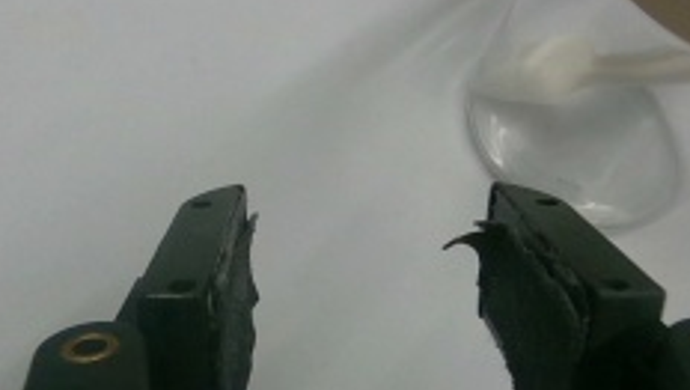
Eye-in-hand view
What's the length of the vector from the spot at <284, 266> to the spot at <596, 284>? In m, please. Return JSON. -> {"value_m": 0.116}
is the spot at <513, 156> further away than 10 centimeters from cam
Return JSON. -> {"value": true}
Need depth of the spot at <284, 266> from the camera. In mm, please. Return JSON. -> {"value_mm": 182}
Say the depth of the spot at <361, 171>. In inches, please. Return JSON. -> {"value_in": 8.0}
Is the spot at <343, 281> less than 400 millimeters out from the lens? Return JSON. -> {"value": true}
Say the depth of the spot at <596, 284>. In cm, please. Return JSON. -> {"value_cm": 7.7}
